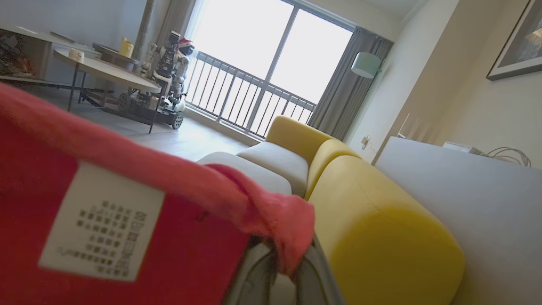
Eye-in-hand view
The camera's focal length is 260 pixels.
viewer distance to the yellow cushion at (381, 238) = 55 cm.
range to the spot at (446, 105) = 155 cm.
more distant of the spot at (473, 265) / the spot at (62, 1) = The spot at (62, 1).
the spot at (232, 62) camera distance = 347 cm.
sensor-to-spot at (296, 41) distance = 332 cm.
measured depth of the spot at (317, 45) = 328 cm.
